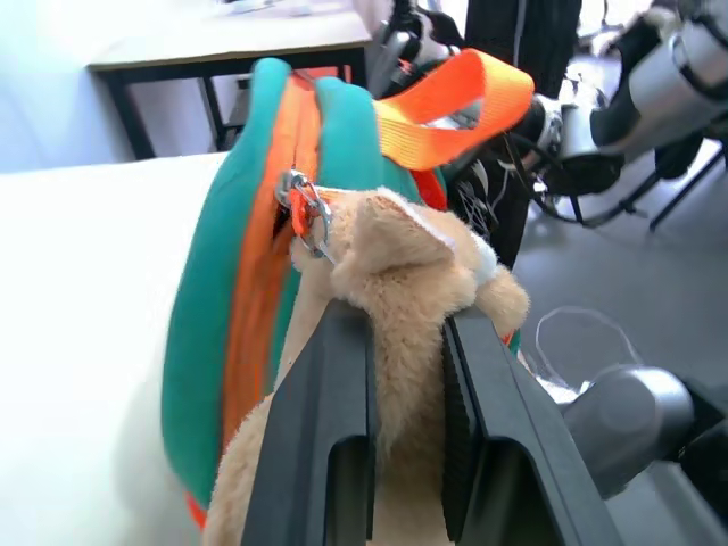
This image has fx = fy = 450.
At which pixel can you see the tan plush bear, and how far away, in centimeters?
(411, 274), 8.1 centimeters
